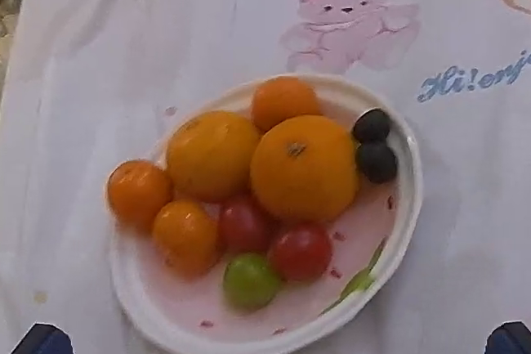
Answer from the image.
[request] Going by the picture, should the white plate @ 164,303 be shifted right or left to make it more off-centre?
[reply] left
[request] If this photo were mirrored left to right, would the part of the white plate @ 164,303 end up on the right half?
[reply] yes
